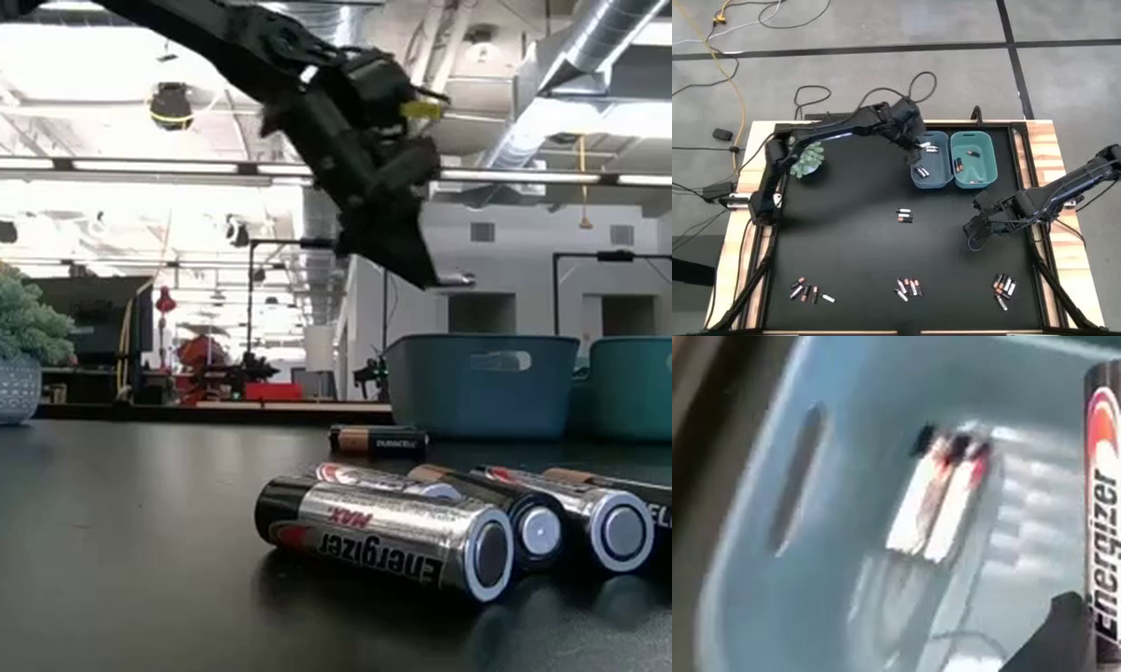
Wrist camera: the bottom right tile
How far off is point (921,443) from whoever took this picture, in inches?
10.2 in
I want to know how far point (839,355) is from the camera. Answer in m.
0.205 m
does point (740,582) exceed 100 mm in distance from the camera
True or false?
True
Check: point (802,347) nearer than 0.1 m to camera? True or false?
False
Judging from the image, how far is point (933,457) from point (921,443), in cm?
0.8 cm
